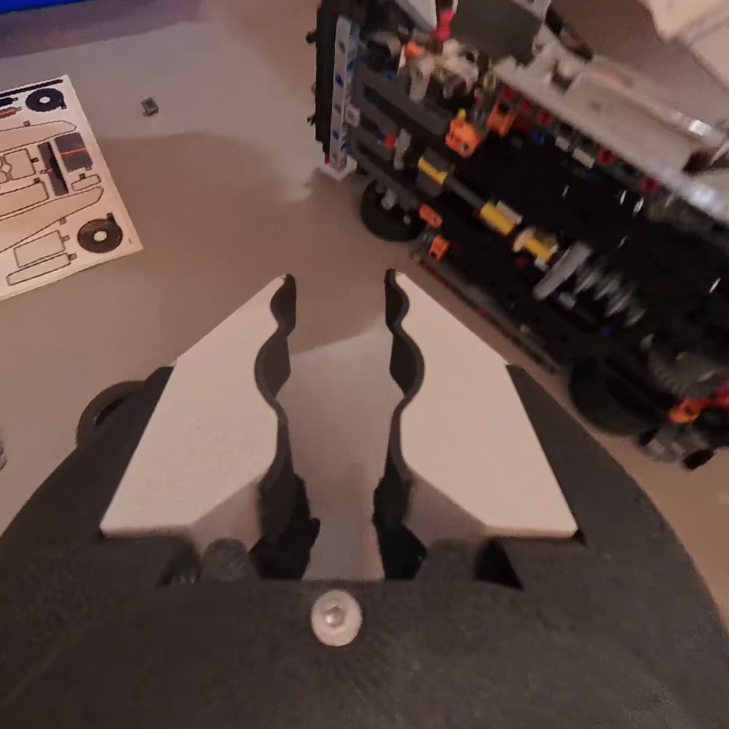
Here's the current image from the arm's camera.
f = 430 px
Of the two, the spot at pixel (179, 696) and the spot at pixel (577, 439), the farther is the spot at pixel (577, 439).
Judging by eye, the spot at pixel (106, 48) is 11.1in from the camera.
From the lens, the spot at pixel (389, 573) is about 7.9in away.
